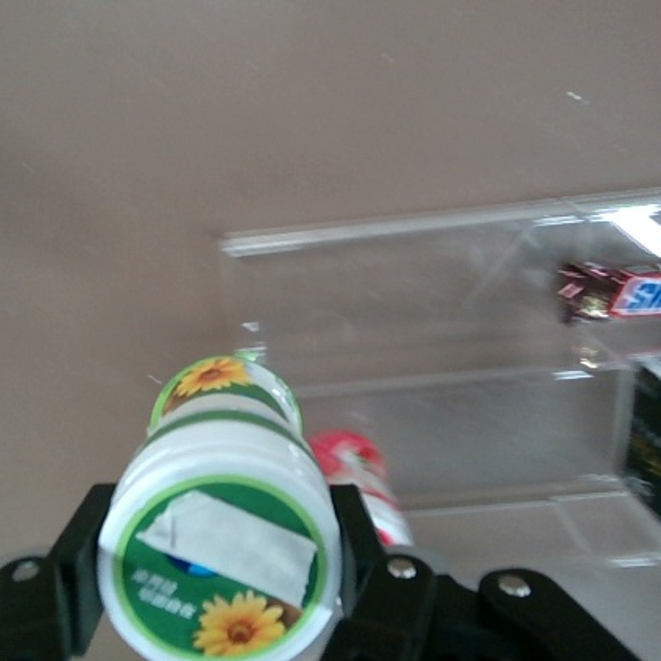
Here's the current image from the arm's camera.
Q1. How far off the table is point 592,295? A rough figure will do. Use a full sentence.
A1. Relative to the table, the height of point 592,295 is 43 mm.

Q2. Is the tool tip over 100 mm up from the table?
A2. Yes.

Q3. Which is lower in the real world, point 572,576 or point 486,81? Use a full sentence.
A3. The one that's lower is point 486,81.

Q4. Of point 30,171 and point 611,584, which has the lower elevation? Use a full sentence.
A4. The one that's lower is point 30,171.

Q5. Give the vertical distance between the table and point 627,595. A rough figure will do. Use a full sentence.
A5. Point 627,595 is 30 mm above the table.

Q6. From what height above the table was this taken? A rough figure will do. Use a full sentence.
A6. The lens's height over the table is 414 mm.

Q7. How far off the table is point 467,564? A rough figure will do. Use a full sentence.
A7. Point 467,564 is 18 mm above the table.

